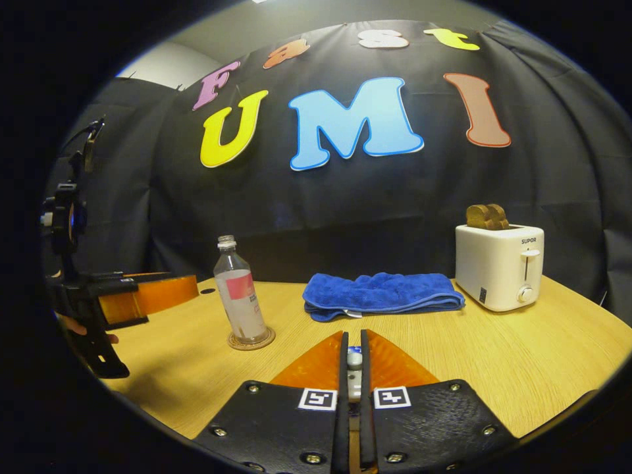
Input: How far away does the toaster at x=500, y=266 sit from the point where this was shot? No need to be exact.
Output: The camera sees the toaster at x=500, y=266 at a depth of 10 in.
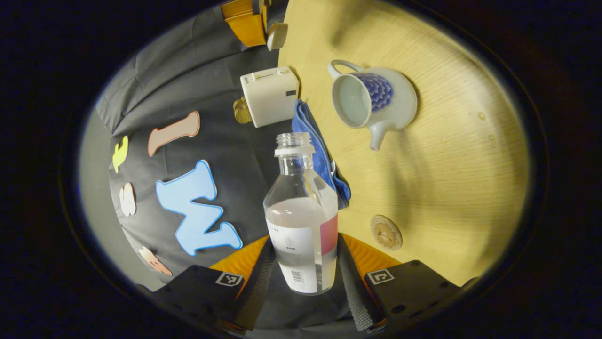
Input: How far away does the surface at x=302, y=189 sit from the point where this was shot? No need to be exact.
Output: The camera sees the surface at x=302, y=189 at a depth of 4 in.
